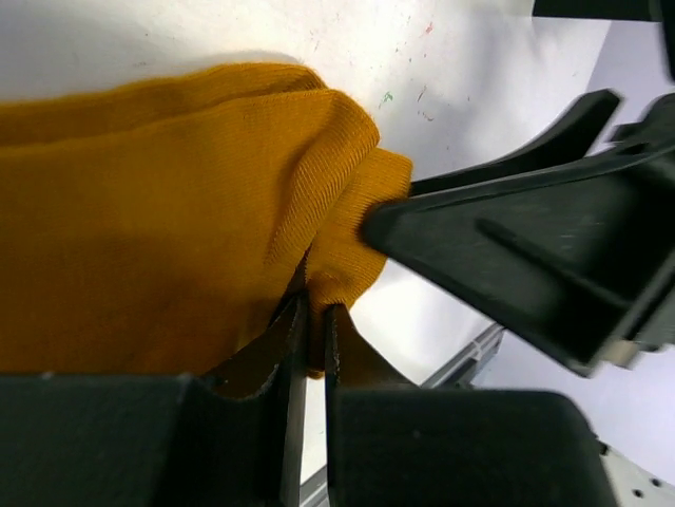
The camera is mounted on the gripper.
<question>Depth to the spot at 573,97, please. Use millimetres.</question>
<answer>511 mm</answer>
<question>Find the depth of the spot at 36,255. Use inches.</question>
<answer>3 in</answer>
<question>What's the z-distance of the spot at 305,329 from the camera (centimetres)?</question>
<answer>11 cm</answer>
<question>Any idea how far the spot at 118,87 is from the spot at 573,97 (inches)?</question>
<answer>22 in</answer>
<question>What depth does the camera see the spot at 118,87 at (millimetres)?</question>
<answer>87 mm</answer>
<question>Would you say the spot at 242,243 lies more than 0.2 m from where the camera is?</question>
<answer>no</answer>
